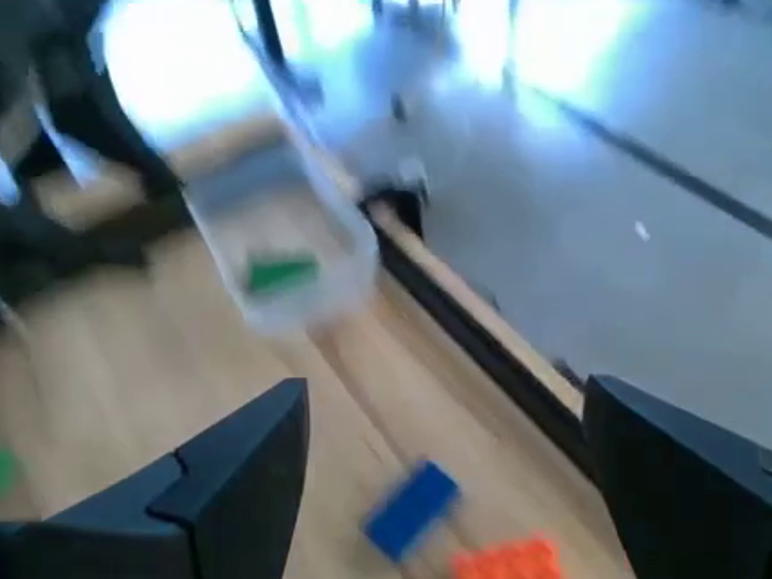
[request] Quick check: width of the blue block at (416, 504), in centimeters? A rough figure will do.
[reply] 3 cm
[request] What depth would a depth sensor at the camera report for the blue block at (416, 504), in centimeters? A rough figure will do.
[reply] 38 cm
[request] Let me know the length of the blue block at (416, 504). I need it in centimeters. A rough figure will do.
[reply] 6 cm
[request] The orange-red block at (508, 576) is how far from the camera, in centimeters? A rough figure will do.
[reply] 35 cm
